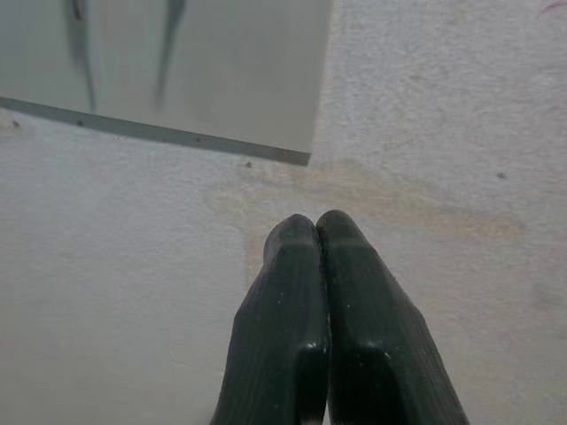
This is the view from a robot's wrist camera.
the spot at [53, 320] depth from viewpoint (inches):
13.0
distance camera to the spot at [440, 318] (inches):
8.6
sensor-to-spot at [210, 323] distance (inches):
10.8
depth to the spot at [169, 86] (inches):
7.3
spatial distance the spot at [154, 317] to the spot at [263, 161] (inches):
6.9
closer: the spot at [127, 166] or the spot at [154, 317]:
spot at [127, 166]
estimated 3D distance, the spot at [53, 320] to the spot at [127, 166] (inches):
8.1
